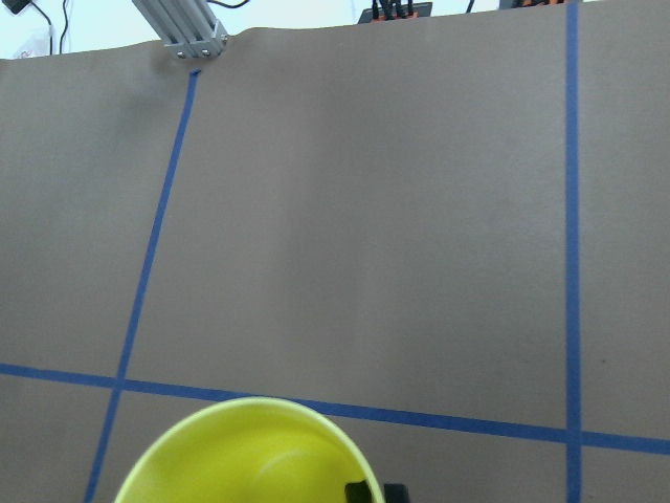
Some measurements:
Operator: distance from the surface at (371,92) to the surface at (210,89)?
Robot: Just about 18.9 centimeters.
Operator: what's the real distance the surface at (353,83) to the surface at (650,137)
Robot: I'd say 28.6 centimeters.
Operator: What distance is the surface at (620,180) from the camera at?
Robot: That's 41.8 centimeters.
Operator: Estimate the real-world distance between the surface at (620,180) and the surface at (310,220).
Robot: They're about 27.9 centimeters apart.
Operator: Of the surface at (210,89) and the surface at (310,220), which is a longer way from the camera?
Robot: Looks like the surface at (210,89).
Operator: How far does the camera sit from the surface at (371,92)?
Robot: I'd estimate 50.8 centimeters.
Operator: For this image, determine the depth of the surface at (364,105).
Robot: That's 50.4 centimeters.
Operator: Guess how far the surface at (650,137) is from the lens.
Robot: Roughly 42.5 centimeters from the viewpoint.
